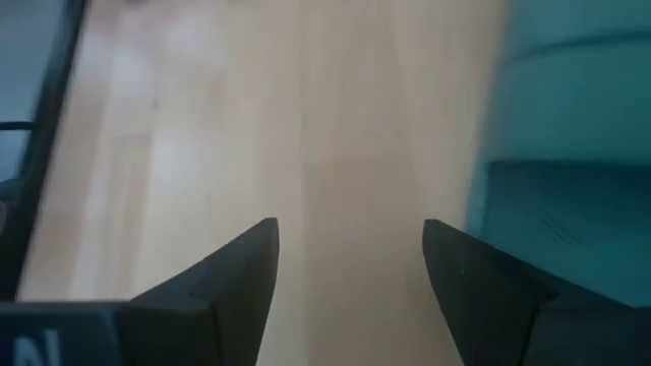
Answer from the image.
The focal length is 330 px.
Quick sanity check: is the green slide at (570, 133) closer than 4 centimeters to the end effector tips? (yes/no) No.
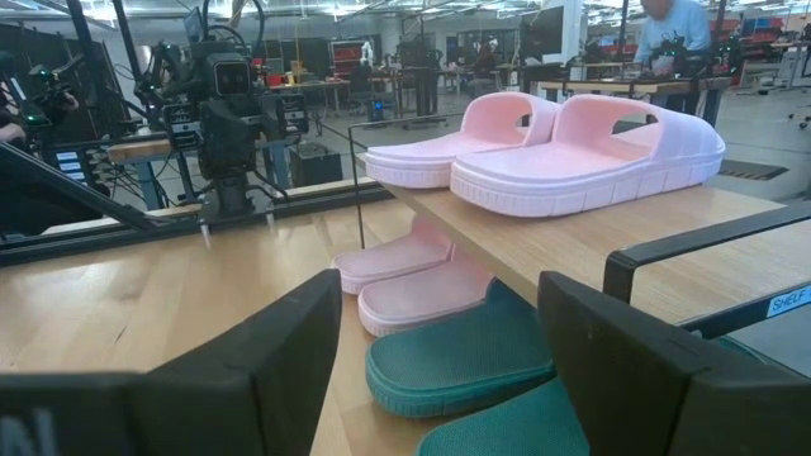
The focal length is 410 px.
Quick sanity check: is the blue tag at (788, 302) closer than 9 centimeters to the end effector tips? (yes/no) No.
